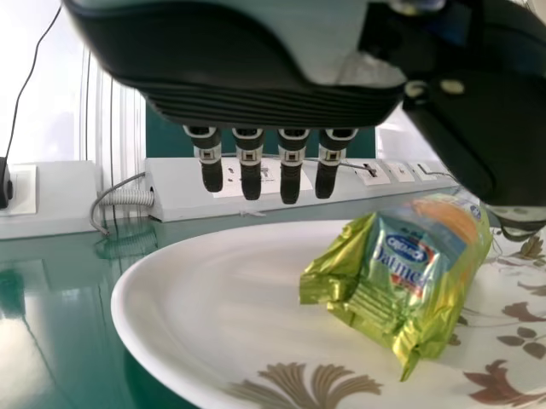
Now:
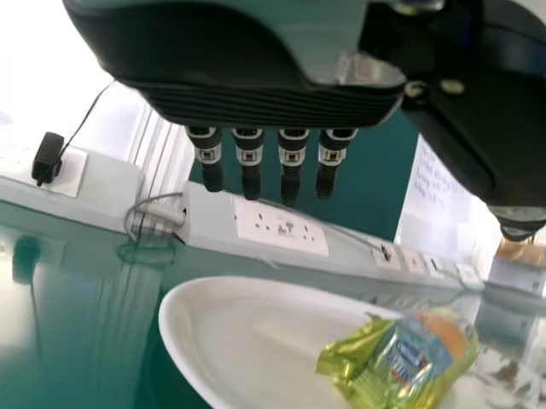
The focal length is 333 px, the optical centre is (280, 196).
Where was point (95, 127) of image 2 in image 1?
[36, 138]
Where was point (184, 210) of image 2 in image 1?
[151, 189]
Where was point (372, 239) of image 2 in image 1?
[353, 161]
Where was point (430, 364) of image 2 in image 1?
[437, 253]
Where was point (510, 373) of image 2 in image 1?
[534, 249]
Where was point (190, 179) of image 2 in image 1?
[148, 156]
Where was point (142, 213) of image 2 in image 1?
[110, 205]
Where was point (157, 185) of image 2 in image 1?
[116, 173]
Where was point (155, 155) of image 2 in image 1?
[105, 144]
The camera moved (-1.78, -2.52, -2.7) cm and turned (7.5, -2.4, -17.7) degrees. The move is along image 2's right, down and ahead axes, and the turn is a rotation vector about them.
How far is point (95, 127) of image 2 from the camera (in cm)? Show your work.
Match in image 1: (36, 138)
Lens distortion: too large to triangulate
Depth by eye ≈ 44.7 cm
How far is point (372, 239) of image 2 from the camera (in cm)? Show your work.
Match in image 1: (353, 161)
Lens distortion: small
Without the rotation = (353, 161) rotated by (-7.5, 2.4, 17.7) degrees = (368, 230)
Parallax in y = 230 - 239 = -9 px, too small to triangulate
Depth by eye ≈ 63.7 cm
